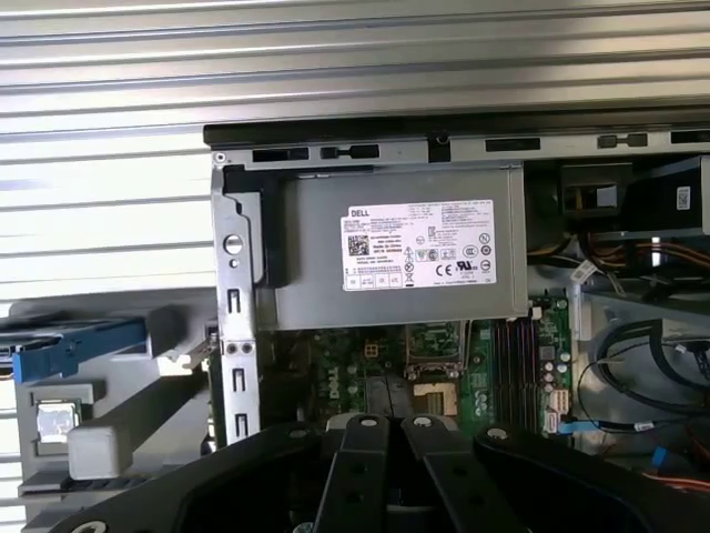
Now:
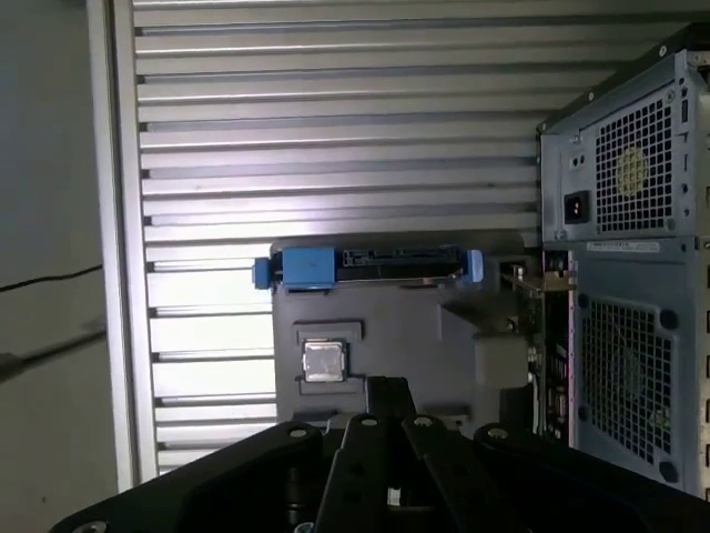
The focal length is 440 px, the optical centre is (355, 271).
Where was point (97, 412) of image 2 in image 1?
hidden
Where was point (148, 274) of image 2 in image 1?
out of view
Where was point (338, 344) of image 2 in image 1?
[71, 405]
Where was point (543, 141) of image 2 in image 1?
hidden
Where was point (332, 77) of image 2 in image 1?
[67, 140]
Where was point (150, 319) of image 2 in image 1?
out of view
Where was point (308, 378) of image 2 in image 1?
[43, 439]
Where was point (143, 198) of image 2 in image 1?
out of view
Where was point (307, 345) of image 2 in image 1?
[40, 407]
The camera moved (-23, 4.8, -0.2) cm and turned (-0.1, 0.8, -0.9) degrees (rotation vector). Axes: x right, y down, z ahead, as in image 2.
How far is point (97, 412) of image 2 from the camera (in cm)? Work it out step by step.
Same point in image 1: hidden, so can't triangulate
Depth by eye ~ 118.4 cm
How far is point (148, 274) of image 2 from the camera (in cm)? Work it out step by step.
Same point in image 1: out of view, so can't triangulate
Depth by eye ~ 37.5 cm
